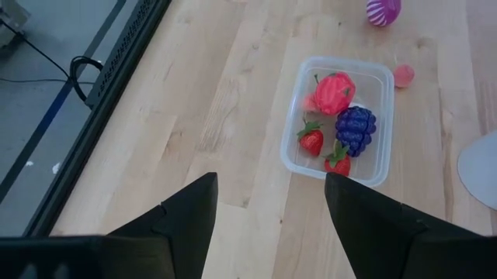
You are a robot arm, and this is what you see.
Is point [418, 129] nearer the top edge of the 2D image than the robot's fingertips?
Yes.
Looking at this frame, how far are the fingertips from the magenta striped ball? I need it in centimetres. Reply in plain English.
Distance from the fingertips to the magenta striped ball: 42.4 cm.
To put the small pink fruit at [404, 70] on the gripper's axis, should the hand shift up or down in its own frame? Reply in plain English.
In gripper coordinates, the vertical direction toward the small pink fruit at [404, 70] is up.
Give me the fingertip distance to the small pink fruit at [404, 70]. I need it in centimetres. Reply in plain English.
The gap from the gripper tips to the small pink fruit at [404, 70] is around 35.0 cm.
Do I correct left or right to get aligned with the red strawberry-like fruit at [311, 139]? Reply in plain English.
Aligning the TCP with the red strawberry-like fruit at [311, 139] requires a shift to the right.
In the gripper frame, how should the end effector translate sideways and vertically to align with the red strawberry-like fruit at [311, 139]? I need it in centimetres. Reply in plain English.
Aligning the claw with the red strawberry-like fruit at [311, 139] in the tool frame takes 6.8 cm right and 5.2 cm down.
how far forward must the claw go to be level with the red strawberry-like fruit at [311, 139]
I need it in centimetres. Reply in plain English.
For the fingertips to be even with the red strawberry-like fruit at [311, 139], the arm must advance 21.2 cm.
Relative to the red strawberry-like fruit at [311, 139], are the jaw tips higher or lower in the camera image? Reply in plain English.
In the camera image, the jaw tips appear lower than the red strawberry-like fruit at [311, 139].
